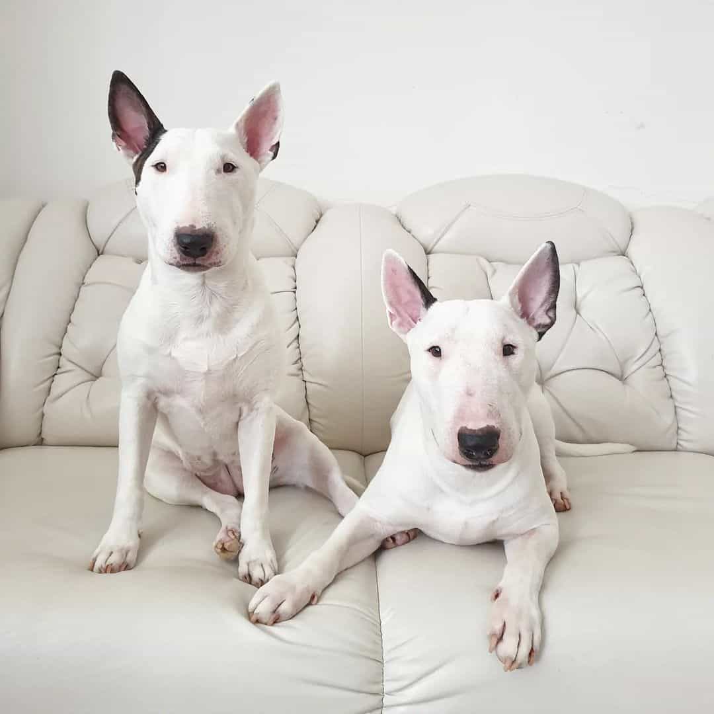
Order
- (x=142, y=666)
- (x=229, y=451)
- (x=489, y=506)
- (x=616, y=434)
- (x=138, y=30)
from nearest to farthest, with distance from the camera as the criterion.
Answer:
(x=142, y=666) → (x=489, y=506) → (x=229, y=451) → (x=616, y=434) → (x=138, y=30)

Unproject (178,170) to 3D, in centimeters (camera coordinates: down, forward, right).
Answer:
(-33, 107, -31)

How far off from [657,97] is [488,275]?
1.04 metres

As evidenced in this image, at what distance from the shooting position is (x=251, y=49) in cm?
219

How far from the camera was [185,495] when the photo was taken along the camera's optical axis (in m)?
1.38

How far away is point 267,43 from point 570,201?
1.21 meters

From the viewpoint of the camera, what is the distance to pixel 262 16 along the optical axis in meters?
2.18

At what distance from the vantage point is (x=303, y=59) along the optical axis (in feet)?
7.27

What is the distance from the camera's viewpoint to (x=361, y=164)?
2299mm

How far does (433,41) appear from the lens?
223 centimetres

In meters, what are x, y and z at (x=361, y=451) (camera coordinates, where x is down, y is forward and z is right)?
(0.29, 1.90, 0.01)

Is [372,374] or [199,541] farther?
[372,374]

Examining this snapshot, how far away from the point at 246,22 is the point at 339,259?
98 cm

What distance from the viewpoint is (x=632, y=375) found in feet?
6.15

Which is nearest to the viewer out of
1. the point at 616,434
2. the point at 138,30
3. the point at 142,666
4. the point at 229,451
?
the point at 142,666

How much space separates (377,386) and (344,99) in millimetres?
1123

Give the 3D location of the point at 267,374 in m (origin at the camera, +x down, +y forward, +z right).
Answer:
(0.04, 1.26, -0.18)

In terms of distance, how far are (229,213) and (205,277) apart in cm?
16

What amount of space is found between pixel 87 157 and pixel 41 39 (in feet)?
1.36

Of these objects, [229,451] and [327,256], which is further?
[327,256]

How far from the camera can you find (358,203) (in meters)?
2.16

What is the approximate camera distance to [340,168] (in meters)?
2.30
